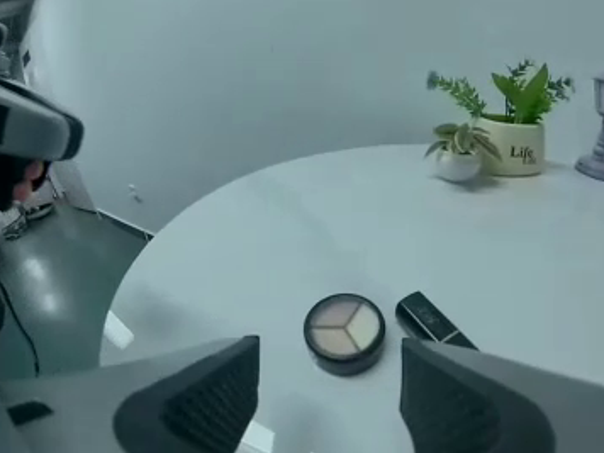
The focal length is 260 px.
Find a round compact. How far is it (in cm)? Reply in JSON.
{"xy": [345, 333], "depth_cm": 14.4}
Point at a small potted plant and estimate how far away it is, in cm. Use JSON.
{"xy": [514, 131], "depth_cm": 31.3}
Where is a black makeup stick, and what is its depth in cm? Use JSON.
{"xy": [433, 326], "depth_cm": 13.5}
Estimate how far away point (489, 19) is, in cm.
36.9
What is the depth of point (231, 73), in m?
0.678
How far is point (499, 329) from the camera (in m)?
0.146
